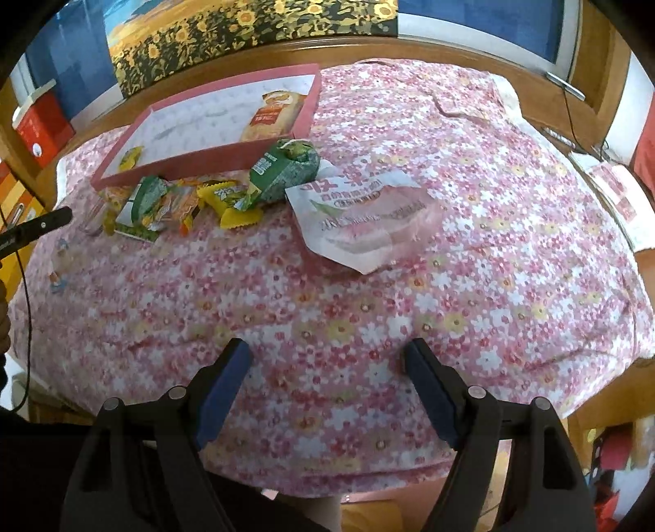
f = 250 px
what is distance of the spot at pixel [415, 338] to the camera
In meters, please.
About 0.104 meters from the camera.

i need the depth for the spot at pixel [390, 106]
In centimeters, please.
Looks like 22.4 centimeters.

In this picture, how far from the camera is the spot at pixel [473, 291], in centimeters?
Roughly 12.2 centimeters.

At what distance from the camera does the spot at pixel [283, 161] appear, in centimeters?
14.1 centimeters from the camera.

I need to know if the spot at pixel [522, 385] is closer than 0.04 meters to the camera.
No.

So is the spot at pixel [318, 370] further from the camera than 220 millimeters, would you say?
No.

